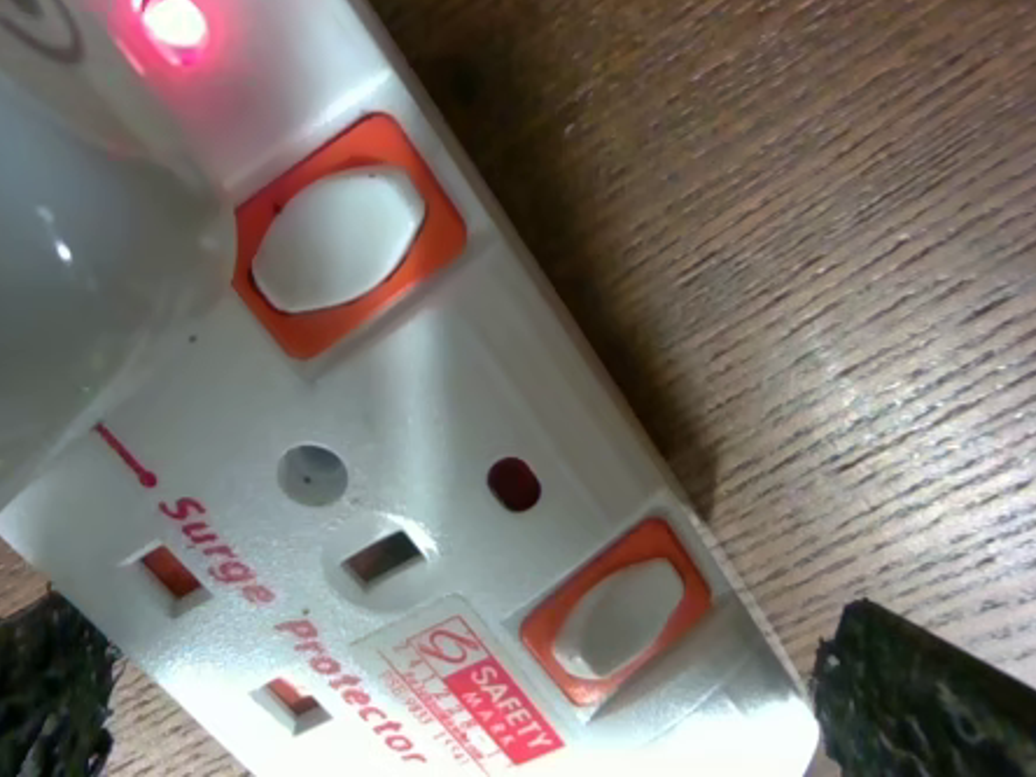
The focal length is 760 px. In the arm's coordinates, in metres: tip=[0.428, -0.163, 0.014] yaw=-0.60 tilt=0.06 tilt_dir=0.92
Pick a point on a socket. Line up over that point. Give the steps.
Socket: pixel (388, 498)
Where the gripper would land: (472, 632)
Gap right in the picture ~ -0.009 m
Gap up in the picture ~ 0.023 m
Picture right, in the arm's axes = (cos(yaw), sin(yaw)) = (cos(-0.60), sin(-0.60)) = (0.825, -0.565)
Picture up, in the arm's axes = (-sin(yaw), cos(yaw)) = (0.565, 0.825)
Move = gap right * picture right + gap up * picture up = -0.009 * (0.825, -0.565) + 0.023 * (0.565, 0.825) = (0.006, 0.024) m
New position = tip + move = (0.428, -0.163) + (0.006, 0.024) = (0.434, -0.139) m
Distance to move = sqrt(0.006**2 + 0.024**2) = 0.025 m
Lined up to begin with (within 0.02 m)? 0.025 >= 0.02, so no
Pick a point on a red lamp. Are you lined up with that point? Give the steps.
Red lamp: pixel (166, 22)
Where the gripper would land: (472, 632)
Gap right in the picture ~ -0.027 m
Gap up in the picture ~ 0.070 m
Picture right, in the arm's axes = (cos(yaw), sin(yaw)) = (cos(-0.60), sin(-0.60)) = (0.825, -0.565)
Picture up, in the arm's axes = (-sin(yaw), cos(yaw)) = (0.565, 0.825)
Move = gap right * picture right + gap up * picture up = -0.027 * (0.825, -0.565) + 0.070 * (0.565, 0.825) = (0.017, 0.073) m
New position = tip + move = (0.428, -0.163) + (0.017, 0.073) = (0.445, -0.090) m
Distance to move = sqrt(0.017**2 + 0.073**2) = 0.075 m
Lined up (within 0.02 m)? 0.075 >= 0.02, so no
